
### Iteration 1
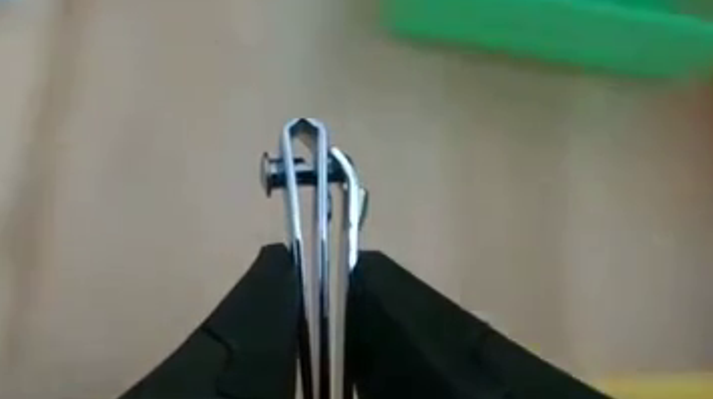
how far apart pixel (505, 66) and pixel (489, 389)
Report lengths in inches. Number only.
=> 8.3
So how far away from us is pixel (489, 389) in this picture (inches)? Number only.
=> 2.6
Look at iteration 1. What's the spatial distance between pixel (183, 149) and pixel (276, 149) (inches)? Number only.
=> 1.3
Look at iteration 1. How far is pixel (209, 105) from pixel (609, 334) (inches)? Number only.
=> 6.4

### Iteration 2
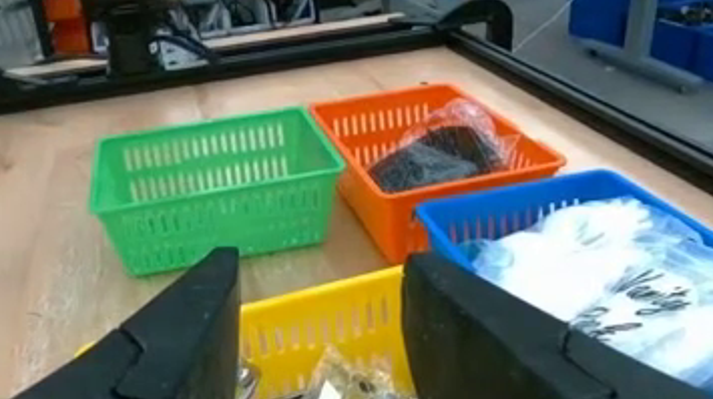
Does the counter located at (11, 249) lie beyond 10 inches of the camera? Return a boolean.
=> true
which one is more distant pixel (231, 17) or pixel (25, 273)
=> pixel (231, 17)

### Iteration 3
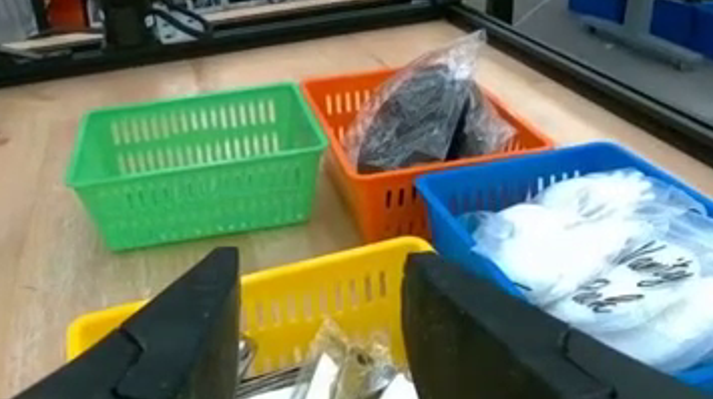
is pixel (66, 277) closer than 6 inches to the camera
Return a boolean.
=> false
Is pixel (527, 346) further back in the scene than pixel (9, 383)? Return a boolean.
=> false
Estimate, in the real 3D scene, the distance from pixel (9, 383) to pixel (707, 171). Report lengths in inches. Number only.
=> 16.8
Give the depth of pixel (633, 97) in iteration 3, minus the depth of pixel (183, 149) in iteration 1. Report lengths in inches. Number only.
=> 12.0

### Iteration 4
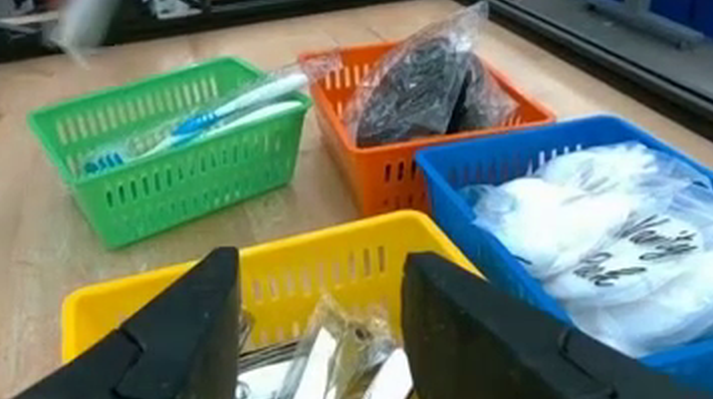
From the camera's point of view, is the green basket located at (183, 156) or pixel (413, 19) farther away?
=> pixel (413, 19)
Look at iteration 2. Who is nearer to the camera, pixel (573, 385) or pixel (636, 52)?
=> pixel (573, 385)
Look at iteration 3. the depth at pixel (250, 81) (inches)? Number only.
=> 25.1
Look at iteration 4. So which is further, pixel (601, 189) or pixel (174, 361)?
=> pixel (601, 189)
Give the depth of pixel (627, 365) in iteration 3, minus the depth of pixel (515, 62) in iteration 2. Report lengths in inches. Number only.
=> -24.0
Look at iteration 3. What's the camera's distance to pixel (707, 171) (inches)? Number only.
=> 17.6
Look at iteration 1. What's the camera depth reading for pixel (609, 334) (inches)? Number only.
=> 9.8
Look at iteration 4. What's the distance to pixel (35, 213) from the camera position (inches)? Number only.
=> 15.6
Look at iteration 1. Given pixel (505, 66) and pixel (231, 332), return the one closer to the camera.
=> pixel (231, 332)
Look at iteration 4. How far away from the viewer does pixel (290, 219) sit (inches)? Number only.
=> 15.2
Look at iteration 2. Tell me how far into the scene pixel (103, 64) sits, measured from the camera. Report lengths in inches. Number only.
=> 28.2
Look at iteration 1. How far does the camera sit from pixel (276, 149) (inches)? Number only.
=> 8.9
